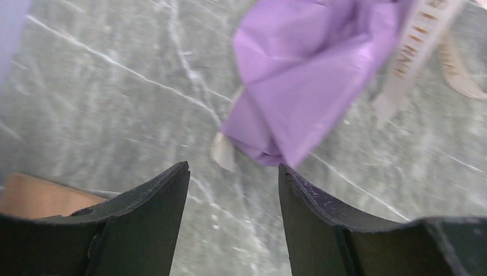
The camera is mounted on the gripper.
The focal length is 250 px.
Question: Do we move right or left to line up with the cream printed ribbon located at (433, 14)?
Answer: Right.

Question: What lateral correction lines the TCP up with the purple paper located at (313, 45) (centimeters)?
Answer: Right: 7.2 centimetres.

Question: How far does the TCP still need to travel forward to reach the level of the cream printed ribbon located at (433, 14) (centimeters)?
Answer: 7.6 centimetres.

